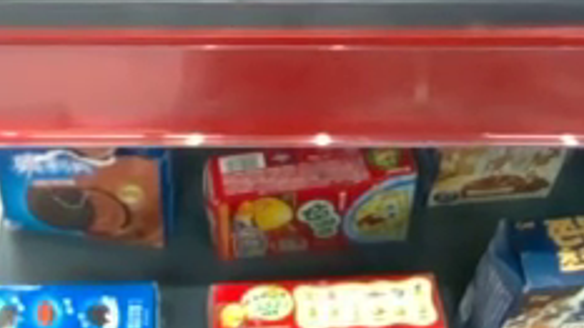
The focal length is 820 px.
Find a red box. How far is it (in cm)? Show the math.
Position in the image: (297, 199)
Endpoints: (207, 205), (412, 199)
Apparent size = √((412 - 207)² + (205 - 199)²) = 205 px
Real size ≈ 15.4 cm
Depth = focal length · real size / apparent size = 820 · 15.4 / 205 = 61.6 cm
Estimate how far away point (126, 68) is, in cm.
27.0
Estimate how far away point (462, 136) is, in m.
0.28
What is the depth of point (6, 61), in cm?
27.0
